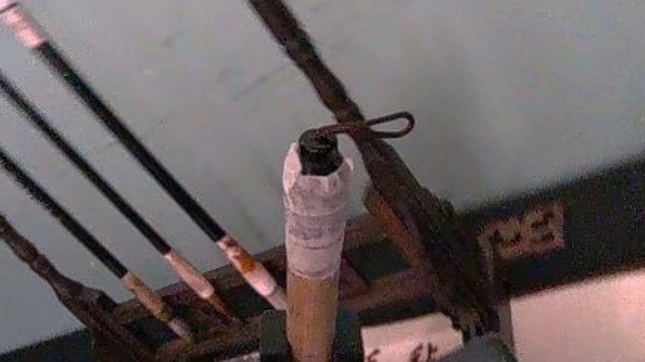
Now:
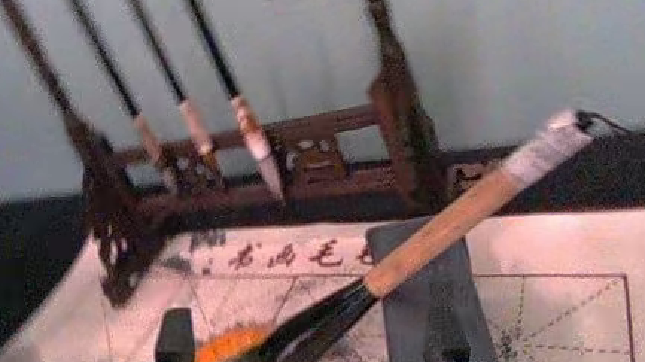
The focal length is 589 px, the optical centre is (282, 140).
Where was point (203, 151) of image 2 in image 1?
[205, 295]
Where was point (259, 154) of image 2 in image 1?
[265, 290]
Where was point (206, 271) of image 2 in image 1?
out of view
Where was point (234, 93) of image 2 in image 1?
[219, 233]
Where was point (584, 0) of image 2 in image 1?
[583, 19]
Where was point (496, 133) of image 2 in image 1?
[523, 176]
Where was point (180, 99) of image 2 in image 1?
[164, 249]
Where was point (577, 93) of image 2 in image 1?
[604, 117]
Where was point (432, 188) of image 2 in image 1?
[468, 289]
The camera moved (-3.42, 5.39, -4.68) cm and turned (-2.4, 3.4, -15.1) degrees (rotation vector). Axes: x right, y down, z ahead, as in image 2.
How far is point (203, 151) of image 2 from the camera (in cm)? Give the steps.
Match in image 1: (205, 295)
Lens distortion: small
Without the rotation = (205, 295) rotated by (2.4, -3.4, 15.1) degrees = (136, 241)
Shift in y = 241 − 151 = 90 px
Pixels from centre = 241 − 140 = 101 px
Depth = (focal length × move down − pixels from centre × move ahead) ÷ shift = (589 × 5.39 − 101 × (-4.68)) ÷ 90 = (3174.71 − (-472.68)) ÷ 90 = 3647.39 ÷ 90 = 40.5 cm
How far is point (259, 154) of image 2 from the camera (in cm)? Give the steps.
Match in image 1: (265, 290)
Lens distortion: small
Without the rotation = (265, 290) rotated by (2.4, -3.4, 15.1) degrees = (195, 251)
Shift in y = 251 − 154 = 97 px
Pixels from centre = 251 − 140 = 111 px
Depth = (focal length × move down − pixels from centre × move ahead) ÷ shift = (589 × 5.39 − 111 × (-4.68)) ÷ 97 = (3174.71 − (-519.48)) ÷ 97 = 3694.19 ÷ 97 = 38.1 cm
